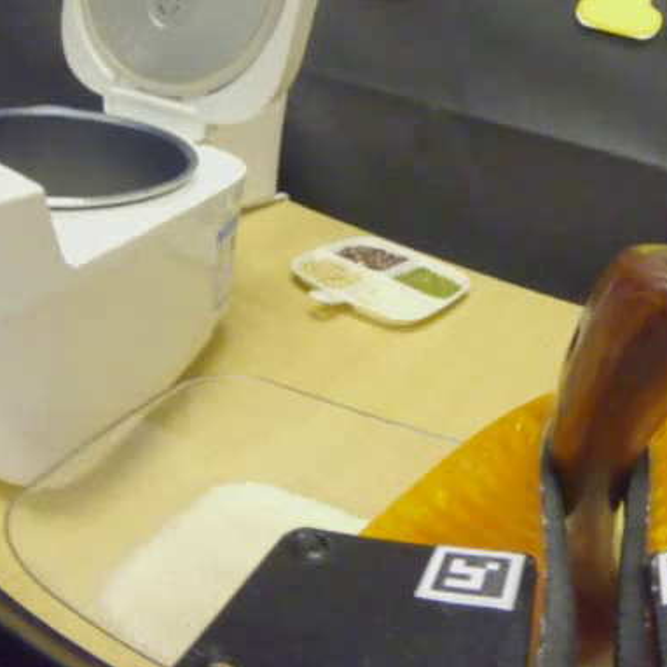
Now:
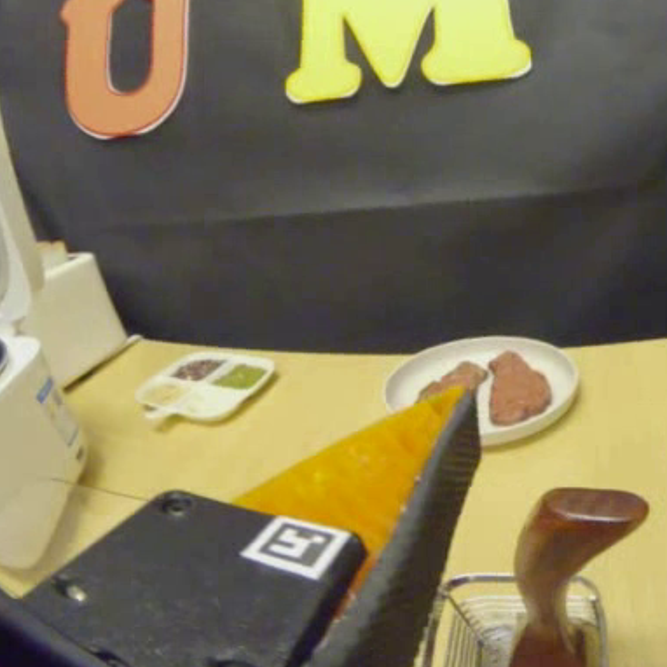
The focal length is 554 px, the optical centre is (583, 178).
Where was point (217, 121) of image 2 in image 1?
[482, 11]
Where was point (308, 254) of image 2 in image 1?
[528, 180]
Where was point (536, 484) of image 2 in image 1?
out of view
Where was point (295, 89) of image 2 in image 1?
[588, 12]
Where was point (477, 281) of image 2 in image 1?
out of view
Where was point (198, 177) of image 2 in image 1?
[438, 61]
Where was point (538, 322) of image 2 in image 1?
out of view
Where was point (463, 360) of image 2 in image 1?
out of view
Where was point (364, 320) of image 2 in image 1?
[552, 266]
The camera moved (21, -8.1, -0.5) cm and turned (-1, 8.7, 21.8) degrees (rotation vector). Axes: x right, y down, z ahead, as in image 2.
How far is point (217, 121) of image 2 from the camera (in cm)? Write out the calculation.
Match in image 1: (482, 11)
Lens distortion: too large to triangulate
Depth by eye ≈ 66.6 cm
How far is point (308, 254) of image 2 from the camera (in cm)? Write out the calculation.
Match in image 1: (528, 180)
Lens distortion: too large to triangulate
Depth by eye ≈ 69.6 cm
